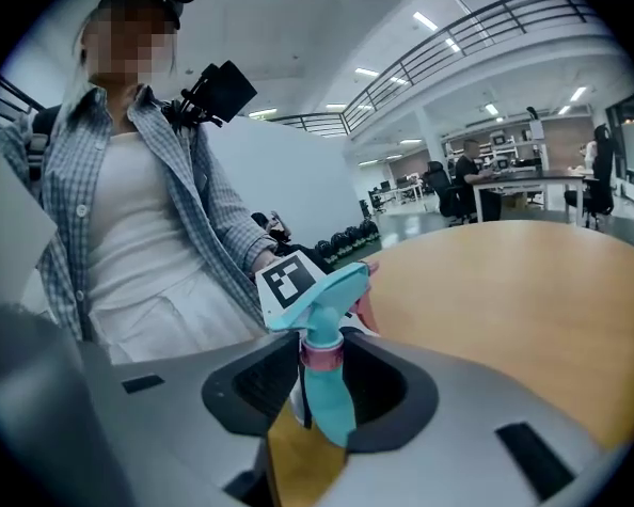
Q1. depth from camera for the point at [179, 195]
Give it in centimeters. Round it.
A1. Depth: 19cm.

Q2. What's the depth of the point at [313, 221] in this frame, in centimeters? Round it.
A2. That's 246cm.

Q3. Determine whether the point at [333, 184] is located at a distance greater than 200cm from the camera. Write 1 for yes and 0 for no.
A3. 1

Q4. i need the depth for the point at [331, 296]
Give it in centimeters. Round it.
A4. About 10cm.

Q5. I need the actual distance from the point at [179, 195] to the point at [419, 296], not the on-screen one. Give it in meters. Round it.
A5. Looks like 0.45m.

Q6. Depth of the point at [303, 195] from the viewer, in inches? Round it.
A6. It's roughly 92in from the lens.

